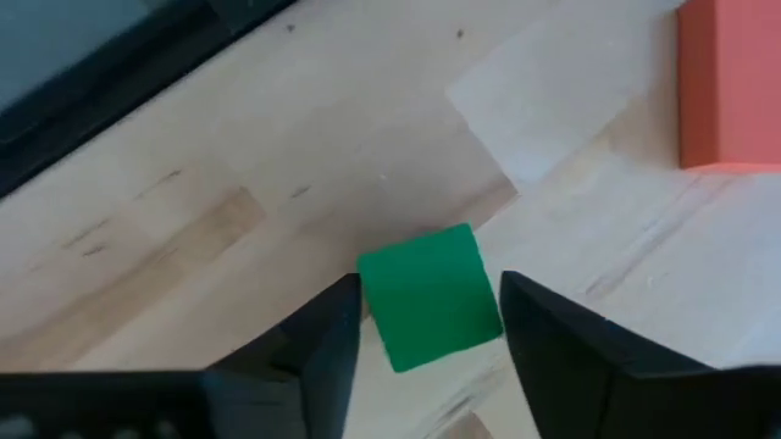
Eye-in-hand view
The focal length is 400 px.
- the green block grasp width: 1.1 inches
